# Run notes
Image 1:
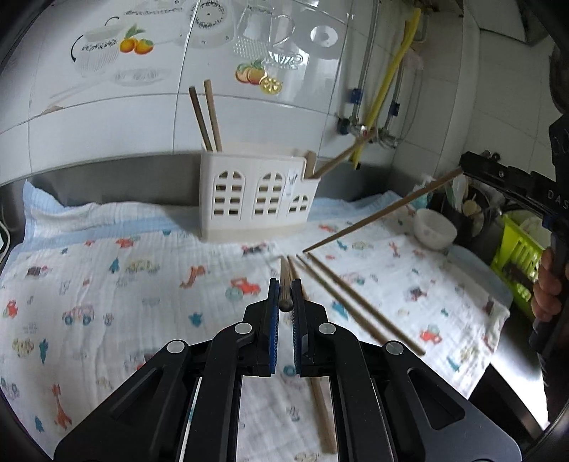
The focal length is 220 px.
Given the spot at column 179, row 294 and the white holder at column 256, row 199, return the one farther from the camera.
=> the white holder at column 256, row 199
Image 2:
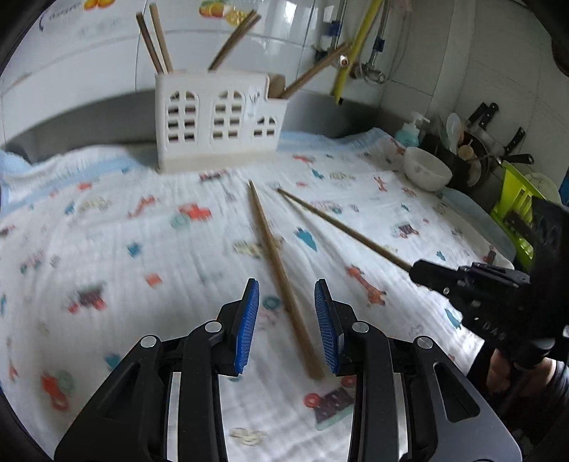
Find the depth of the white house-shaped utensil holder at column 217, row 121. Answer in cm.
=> 25.5 centimetres
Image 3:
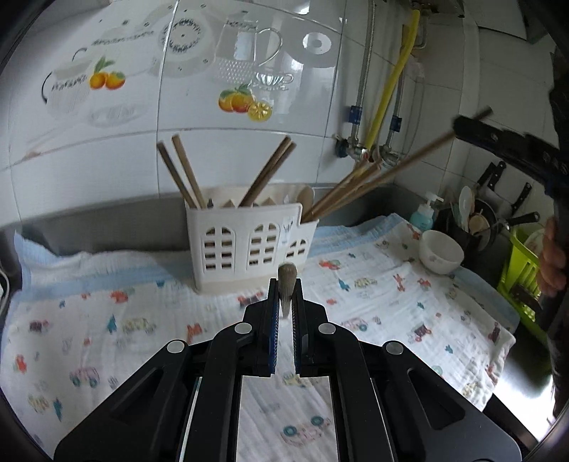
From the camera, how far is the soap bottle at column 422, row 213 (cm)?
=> 50.5 centimetres
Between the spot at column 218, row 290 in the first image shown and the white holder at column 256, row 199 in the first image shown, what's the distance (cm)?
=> 14.2 centimetres
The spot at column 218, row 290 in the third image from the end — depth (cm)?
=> 25.4 centimetres
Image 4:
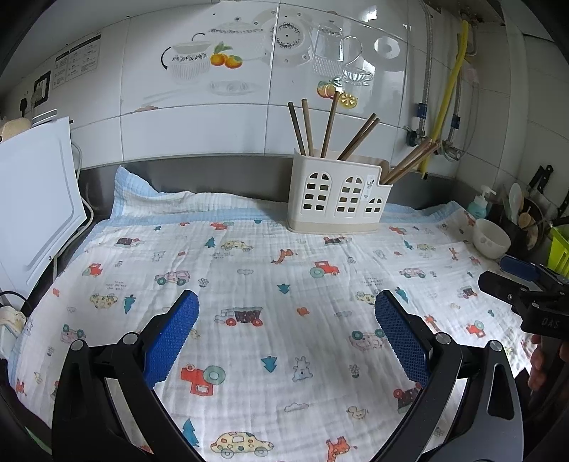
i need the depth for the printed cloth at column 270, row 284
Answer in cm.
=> 28.6 centimetres
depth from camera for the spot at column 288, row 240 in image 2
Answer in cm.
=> 21.9 centimetres
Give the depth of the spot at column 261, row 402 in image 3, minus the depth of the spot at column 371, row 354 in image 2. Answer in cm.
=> 12.0 centimetres
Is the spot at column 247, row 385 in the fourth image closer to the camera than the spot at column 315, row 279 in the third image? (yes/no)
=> yes
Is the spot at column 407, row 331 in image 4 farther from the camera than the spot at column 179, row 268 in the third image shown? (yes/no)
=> no
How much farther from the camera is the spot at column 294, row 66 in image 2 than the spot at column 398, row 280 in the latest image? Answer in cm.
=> 7.0 centimetres
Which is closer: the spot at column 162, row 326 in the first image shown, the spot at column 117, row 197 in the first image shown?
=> the spot at column 162, row 326 in the first image shown
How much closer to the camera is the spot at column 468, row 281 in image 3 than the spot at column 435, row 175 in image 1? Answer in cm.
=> 16.8 centimetres
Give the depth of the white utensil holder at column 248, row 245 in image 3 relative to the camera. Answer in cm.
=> 29.0 centimetres
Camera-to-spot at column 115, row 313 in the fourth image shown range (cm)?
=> 19.8 centimetres
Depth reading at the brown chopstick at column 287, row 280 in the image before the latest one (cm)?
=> 12.0 centimetres
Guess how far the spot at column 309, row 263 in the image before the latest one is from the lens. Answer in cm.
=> 41.4 centimetres
